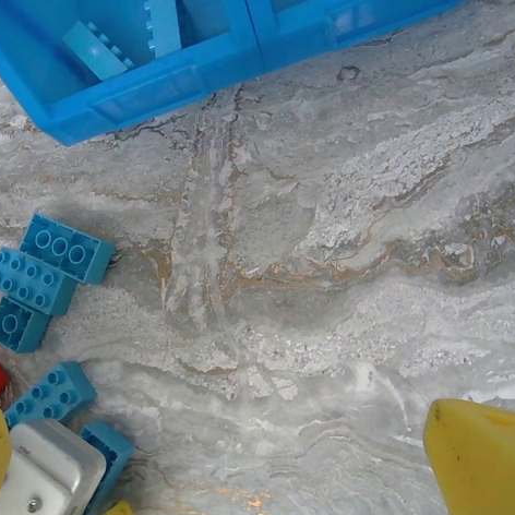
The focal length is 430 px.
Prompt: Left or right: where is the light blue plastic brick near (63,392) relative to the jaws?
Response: left

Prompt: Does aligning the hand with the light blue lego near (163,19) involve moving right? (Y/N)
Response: N

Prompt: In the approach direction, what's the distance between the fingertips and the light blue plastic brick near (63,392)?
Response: roughly 14.9 centimetres

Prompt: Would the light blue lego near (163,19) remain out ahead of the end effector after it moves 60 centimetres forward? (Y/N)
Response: N

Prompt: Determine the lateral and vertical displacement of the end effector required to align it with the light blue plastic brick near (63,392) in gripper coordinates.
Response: 9.9 centimetres to the left, 12.6 centimetres down

